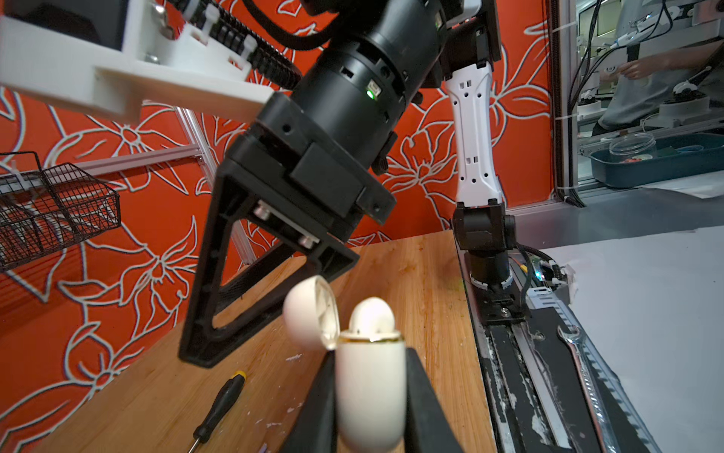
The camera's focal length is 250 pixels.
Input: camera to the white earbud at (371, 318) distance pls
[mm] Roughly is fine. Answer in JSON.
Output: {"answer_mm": 78}
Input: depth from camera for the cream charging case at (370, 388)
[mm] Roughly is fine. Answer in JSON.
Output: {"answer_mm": 68}
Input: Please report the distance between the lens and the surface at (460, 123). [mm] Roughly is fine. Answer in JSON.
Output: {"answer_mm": 388}
